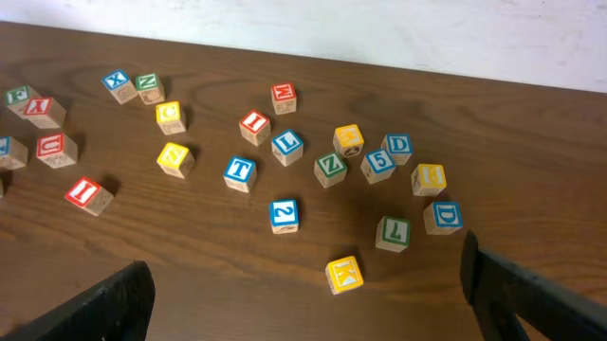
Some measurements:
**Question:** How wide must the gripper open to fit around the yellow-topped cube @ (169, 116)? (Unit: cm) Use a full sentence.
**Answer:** The width across the yellow-topped cube @ (169, 116) works out to 3.6 cm.

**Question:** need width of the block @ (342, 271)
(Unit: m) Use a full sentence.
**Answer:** The estimated width of the block @ (342, 271) is 0.034 m.

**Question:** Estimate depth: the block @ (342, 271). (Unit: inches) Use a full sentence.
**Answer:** Measured from the camera, the block @ (342, 271) is 12.6 in away.

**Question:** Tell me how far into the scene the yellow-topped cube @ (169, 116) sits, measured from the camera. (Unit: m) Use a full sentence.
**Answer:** In camera coordinates, the yellow-topped cube @ (169, 116) has a depth of 0.402 m.

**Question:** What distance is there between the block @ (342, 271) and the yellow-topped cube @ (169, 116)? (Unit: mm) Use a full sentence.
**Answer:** In the real scene, the block @ (342, 271) and the yellow-topped cube @ (169, 116) are separated by 290 mm, point to point.

